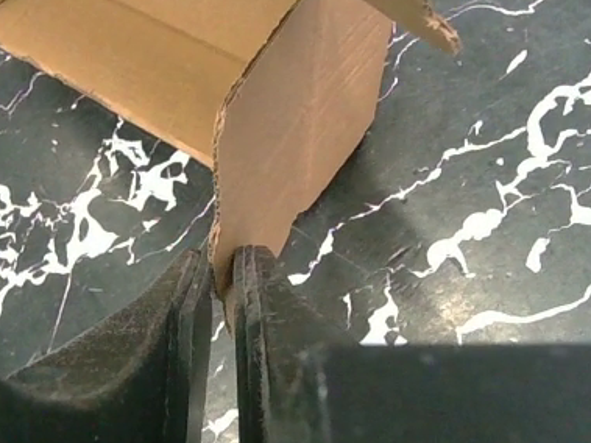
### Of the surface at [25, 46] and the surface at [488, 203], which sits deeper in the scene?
The surface at [25, 46].

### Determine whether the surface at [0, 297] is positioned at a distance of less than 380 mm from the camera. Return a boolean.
True

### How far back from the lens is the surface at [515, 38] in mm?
Roughly 222 mm.

